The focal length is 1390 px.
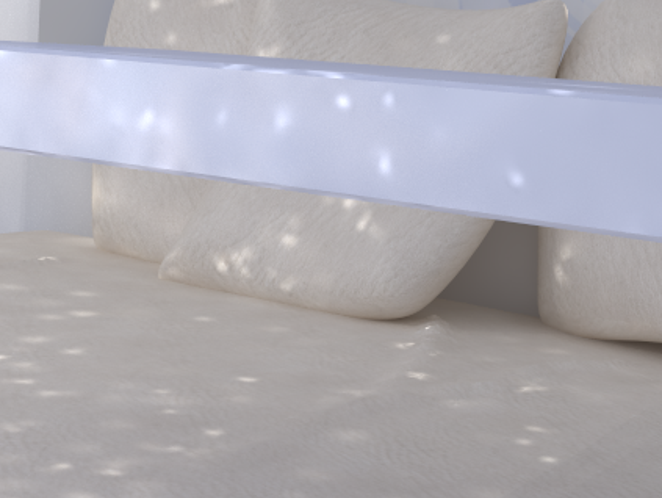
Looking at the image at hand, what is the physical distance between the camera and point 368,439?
130 cm

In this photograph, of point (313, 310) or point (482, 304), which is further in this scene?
point (482, 304)

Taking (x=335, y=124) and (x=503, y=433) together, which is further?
(x=503, y=433)

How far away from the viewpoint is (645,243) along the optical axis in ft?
5.70

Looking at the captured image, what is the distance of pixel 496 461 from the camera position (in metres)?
1.25

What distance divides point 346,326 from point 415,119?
43.9 inches

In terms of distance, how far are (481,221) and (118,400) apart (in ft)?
2.08

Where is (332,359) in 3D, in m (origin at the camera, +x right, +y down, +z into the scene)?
(0.00, 0.13, 1.62)

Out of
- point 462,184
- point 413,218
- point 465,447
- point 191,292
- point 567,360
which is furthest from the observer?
point 191,292

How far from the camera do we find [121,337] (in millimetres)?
1676

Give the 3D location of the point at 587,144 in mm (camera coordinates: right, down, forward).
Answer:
(121, -49, 651)

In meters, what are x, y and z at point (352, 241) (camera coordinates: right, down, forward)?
(0.03, -0.01, 1.86)

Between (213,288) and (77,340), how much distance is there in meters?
0.40

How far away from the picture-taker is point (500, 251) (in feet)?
6.75

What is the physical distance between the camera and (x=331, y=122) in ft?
2.40

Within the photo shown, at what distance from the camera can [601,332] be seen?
1.80m

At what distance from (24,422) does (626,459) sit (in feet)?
1.81

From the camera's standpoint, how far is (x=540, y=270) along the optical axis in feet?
6.20

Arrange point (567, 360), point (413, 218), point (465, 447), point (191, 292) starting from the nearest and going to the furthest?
point (465, 447) < point (567, 360) < point (413, 218) < point (191, 292)

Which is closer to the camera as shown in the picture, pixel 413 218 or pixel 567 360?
pixel 567 360

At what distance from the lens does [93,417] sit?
1303 mm

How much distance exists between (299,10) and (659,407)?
2.94ft

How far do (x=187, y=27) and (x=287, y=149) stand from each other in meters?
1.56
